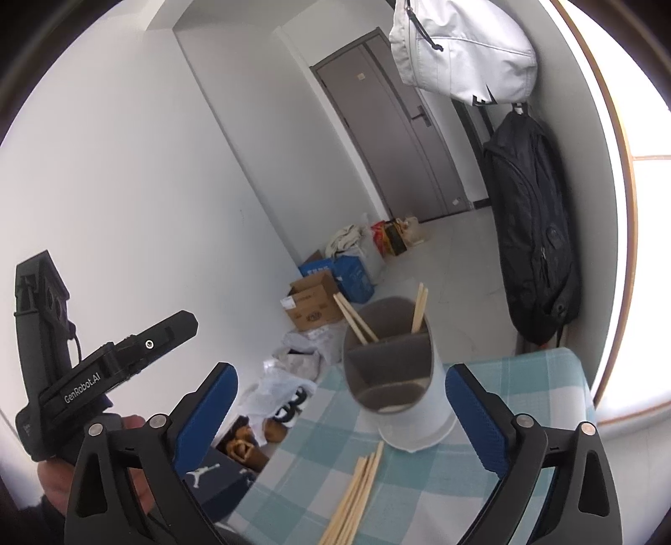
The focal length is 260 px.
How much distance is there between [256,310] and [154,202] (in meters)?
0.719

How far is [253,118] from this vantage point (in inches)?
53.44

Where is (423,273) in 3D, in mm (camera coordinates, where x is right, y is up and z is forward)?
(493, 110, 1549)

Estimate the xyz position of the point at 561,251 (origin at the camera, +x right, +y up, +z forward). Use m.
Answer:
(0.368, 0.067, 0.318)

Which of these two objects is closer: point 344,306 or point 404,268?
point 344,306

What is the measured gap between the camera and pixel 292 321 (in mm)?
1391

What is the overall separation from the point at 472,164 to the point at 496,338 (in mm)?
1751

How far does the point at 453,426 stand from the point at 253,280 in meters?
1.146

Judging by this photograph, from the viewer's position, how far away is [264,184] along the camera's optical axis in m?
1.394

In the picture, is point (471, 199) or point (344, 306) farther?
point (471, 199)

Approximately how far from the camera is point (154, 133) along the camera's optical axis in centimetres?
81.0

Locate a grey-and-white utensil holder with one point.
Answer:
[396, 380]

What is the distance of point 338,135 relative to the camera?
7.167ft

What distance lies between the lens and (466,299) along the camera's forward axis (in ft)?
3.736

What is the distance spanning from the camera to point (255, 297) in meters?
1.231

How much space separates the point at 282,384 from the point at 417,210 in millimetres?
2089

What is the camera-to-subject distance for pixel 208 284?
103.9cm

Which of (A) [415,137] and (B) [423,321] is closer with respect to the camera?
(B) [423,321]
